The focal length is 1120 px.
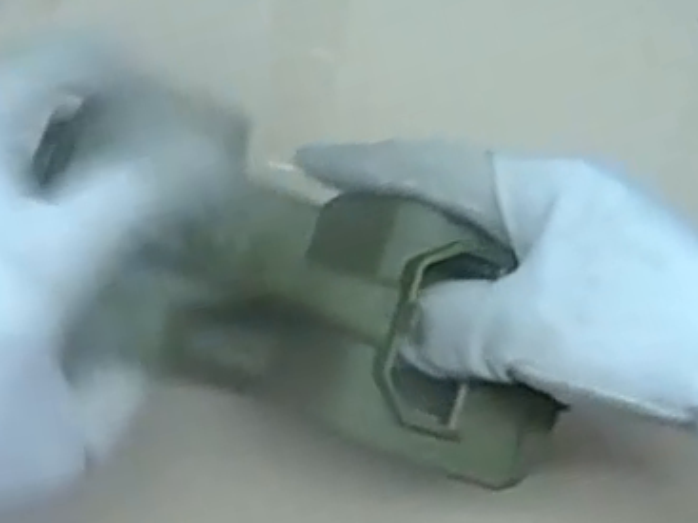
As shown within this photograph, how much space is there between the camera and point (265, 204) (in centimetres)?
37.9

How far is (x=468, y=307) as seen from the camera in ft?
1.084

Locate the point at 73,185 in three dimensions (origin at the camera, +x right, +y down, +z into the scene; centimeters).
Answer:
(-7.1, -2.0, 28.3)

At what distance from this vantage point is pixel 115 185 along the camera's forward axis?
287 mm

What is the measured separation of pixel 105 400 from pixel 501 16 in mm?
265

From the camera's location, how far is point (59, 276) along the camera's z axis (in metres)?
0.278

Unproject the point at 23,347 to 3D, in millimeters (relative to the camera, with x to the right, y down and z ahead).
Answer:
(-82, 22, 276)

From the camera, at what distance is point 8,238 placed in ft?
0.896

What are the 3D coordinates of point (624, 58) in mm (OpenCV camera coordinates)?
(113, -85, 489)

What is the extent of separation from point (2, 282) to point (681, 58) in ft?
1.064

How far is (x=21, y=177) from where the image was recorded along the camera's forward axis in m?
0.278

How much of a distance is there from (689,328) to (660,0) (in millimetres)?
226

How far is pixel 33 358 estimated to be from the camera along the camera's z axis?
0.278 m

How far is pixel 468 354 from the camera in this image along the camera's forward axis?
32.9cm

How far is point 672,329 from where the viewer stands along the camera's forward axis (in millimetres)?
314
